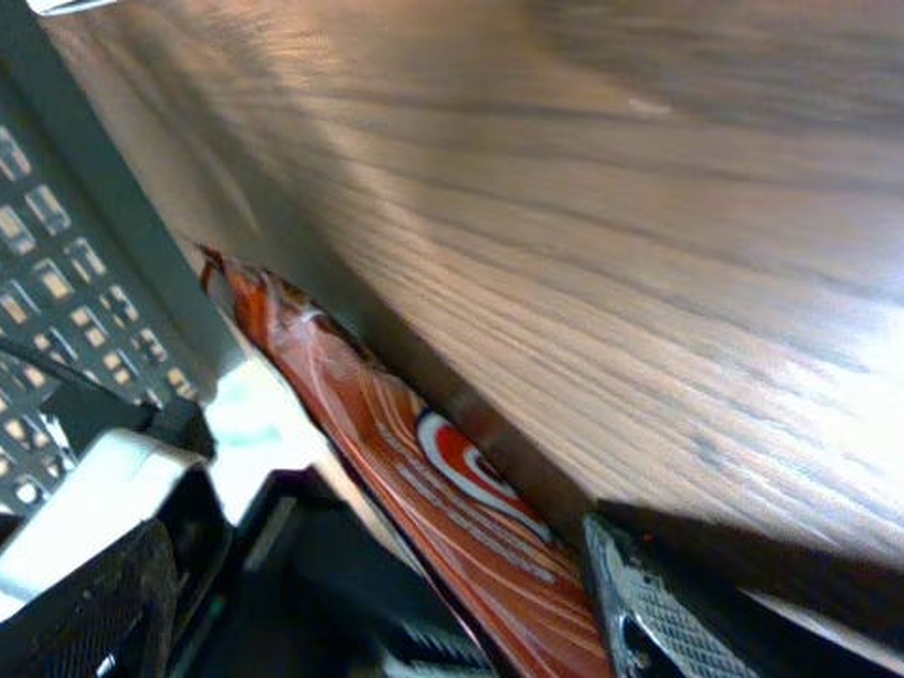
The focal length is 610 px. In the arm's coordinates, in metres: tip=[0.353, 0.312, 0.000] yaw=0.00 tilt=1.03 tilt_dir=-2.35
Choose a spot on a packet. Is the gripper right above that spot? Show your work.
Packet: at (443, 492)
Going straight down, the gripper lands at: (511, 446)
Gap right in the picture ~ -0.003 m
Gap up in the picture ~ -0.010 m
Picture right, in the arm's axes = (cos(yaw), sin(yaw)) = (cos(0.00), sin(0.00)) = (1.000, 0.000)
Picture up, in the arm's axes = (-sin(yaw), cos(yaw)) = (0.000, 1.000)
Move = gap right * picture right + gap up * picture up = -0.003 * (1.000, 0.000) + (-0.010) * (0.000, 1.000) = (-0.003, -0.010) m
Target = tip + move = (0.353, 0.312) + (-0.003, -0.010) = (0.350, 0.302) m
Length of the move = sqrt((-0.003)**2 + (-0.010)**2) = 0.010 m
Lined up (within 0.02 m)? 0.010 < 0.02, so yes
